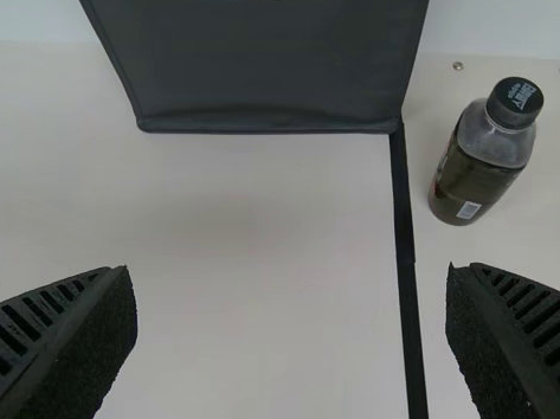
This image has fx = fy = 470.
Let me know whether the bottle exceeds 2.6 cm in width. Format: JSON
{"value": true}
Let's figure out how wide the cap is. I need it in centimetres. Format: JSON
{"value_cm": 3.8}
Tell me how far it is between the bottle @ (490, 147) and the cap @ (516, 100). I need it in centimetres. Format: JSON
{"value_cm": 4.1}
